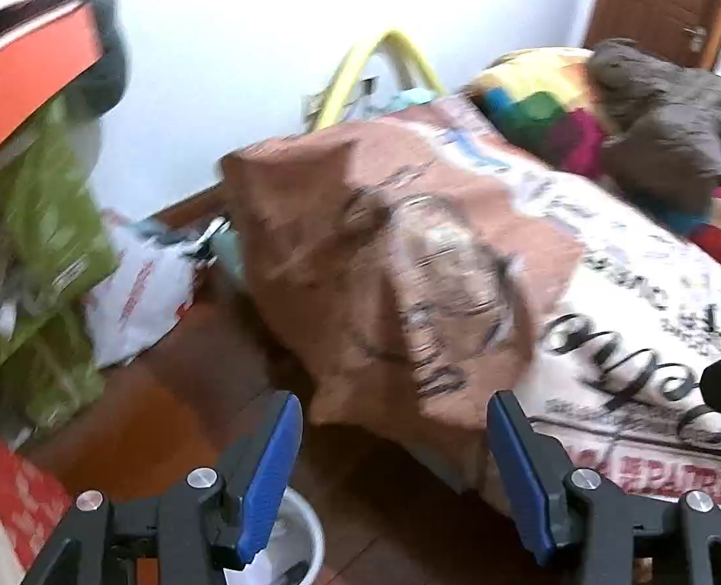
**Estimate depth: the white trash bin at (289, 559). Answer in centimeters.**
57

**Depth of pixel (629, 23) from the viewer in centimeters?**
184

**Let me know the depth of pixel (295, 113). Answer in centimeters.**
119

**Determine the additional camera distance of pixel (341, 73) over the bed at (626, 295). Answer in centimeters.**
76

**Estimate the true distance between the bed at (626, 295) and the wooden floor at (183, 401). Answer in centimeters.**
79

